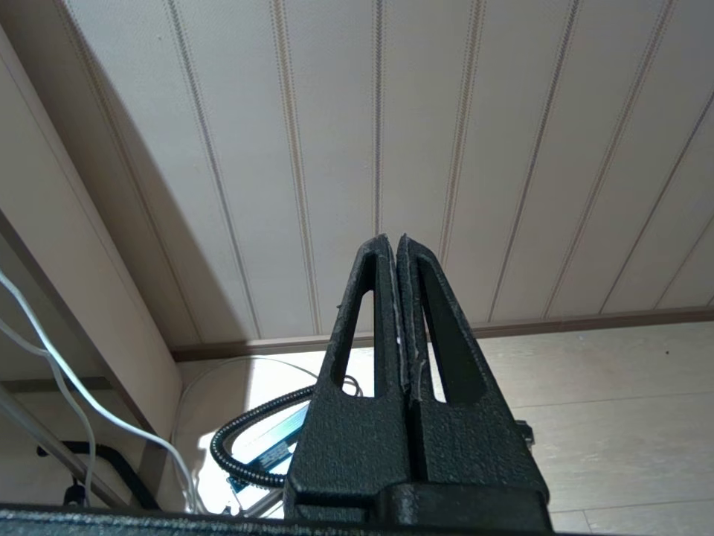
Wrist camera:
Relative to the spot at pixel (x=121, y=62), how far back does the spot at pixel (x=695, y=252) sit? Answer: 21.3 cm
The spot at pixel (x=180, y=367) closer than 200 cm to the lens? Answer: yes
how far apart the spot at pixel (x=695, y=252) and the spot at pixel (x=121, y=62) Answer: 88.6 cm
From the camera's point of view, is the spot at pixel (x=82, y=313) or the spot at pixel (x=501, y=304) farther away? Answer: the spot at pixel (x=501, y=304)
Between the spot at pixel (x=82, y=313) and the spot at pixel (x=180, y=367), how far is it? Answer: 36.0 cm
Distance of the spot at pixel (x=672, y=284) from the lens? Answer: 83.8 cm
Determine whether the spot at pixel (x=464, y=220) is positioned at a distance of less than 40 cm from the camera. Answer: no
